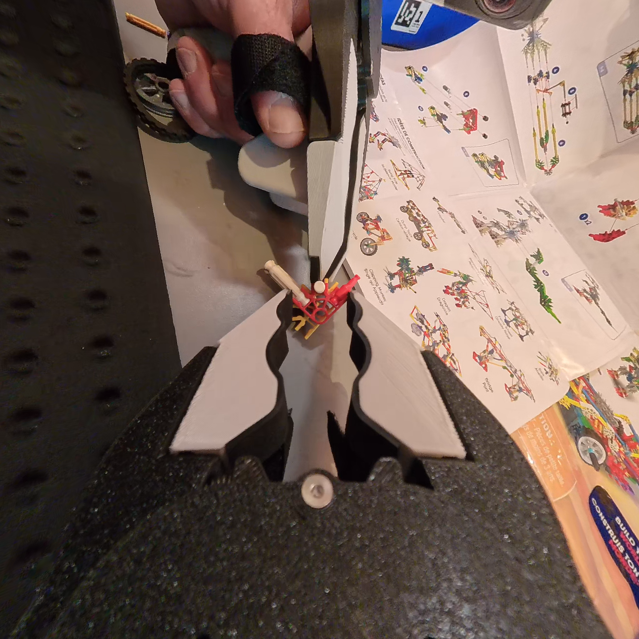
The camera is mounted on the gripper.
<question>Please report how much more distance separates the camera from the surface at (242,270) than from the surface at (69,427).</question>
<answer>6.6 centimeters</answer>
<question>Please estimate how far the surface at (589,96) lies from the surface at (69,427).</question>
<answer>51.3 centimeters</answer>
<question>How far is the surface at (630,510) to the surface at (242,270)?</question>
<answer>31.8 centimeters</answer>
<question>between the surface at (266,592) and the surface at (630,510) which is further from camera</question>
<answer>the surface at (630,510)</answer>
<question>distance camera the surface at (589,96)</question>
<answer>29.0 centimeters</answer>
